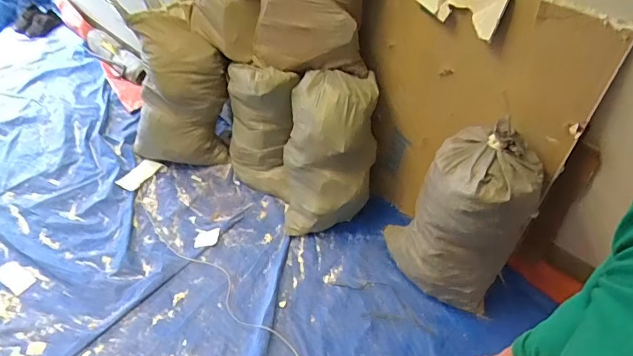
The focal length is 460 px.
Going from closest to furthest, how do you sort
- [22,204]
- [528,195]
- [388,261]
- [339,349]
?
1. [528,195]
2. [339,349]
3. [388,261]
4. [22,204]

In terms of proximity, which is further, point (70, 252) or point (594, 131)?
point (70, 252)

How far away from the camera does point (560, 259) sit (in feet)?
5.321

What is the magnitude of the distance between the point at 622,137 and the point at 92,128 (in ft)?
7.262

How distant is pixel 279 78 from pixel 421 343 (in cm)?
103.1

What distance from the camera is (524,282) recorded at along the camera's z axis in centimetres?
167.1

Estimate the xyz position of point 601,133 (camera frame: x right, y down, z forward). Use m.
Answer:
(0.844, -0.132, 1.364)

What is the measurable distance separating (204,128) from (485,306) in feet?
4.262

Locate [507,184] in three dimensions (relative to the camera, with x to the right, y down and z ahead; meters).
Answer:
(0.526, 0.017, 1.271)

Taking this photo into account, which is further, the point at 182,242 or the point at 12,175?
the point at 12,175

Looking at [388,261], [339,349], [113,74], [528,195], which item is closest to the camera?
[528,195]

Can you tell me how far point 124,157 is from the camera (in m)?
2.111

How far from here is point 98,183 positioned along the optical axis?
2026 millimetres

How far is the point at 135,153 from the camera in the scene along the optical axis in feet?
6.879

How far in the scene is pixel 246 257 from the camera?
175.7 cm

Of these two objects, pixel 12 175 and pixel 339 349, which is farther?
pixel 12 175

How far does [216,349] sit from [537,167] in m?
1.157

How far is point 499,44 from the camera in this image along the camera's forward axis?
1.354 meters

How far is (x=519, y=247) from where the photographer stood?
161.8 centimetres

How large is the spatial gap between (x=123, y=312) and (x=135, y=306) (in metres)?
0.040

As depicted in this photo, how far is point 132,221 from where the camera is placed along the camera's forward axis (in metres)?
1.878

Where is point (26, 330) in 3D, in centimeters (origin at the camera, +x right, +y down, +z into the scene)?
(-99.2, 52.2, 157.7)

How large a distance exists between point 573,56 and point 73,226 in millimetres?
1886
